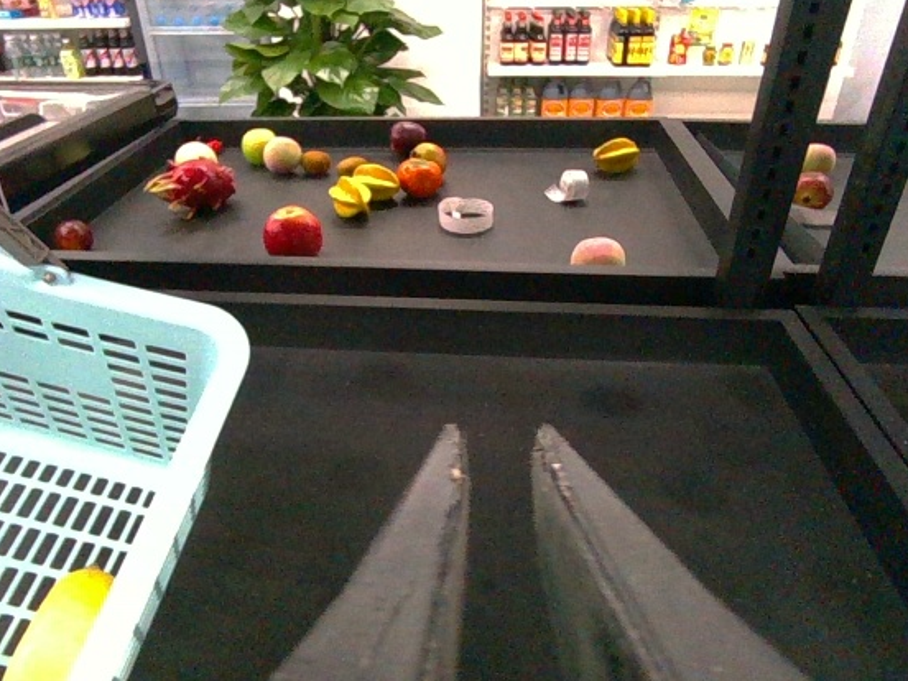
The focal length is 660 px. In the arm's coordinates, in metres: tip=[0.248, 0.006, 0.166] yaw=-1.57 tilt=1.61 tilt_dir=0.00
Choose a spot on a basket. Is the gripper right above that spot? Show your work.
Basket: at (101, 384)
Spot straight below the gripper: below the picture
Error right in the picture ≈ -0.249 m
Error up in the picture ≈ 0.302 m
Picture right, in the arm's axes = (cos(yaw), sin(yaw)) = (cos(-1.57), sin(-1.57)) = (0.001, -1.000)
Picture up, in the arm's axes = (-sin(yaw), cos(yaw)) = (1.000, 0.001)
Move = error right * picture right + error up * picture up = -0.249 * (0.001, -1.000) + 0.302 * (1.000, 0.001) = (0.302, 0.249) m
Target = tip + move = (0.248, 0.006) + (0.302, 0.249) = (0.550, 0.255) m
Distance to move = sqrt(0.302^2 + 0.249^2) = 0.391 m
Lined up (within 0.02 m)? 0.391 >= 0.02, so no
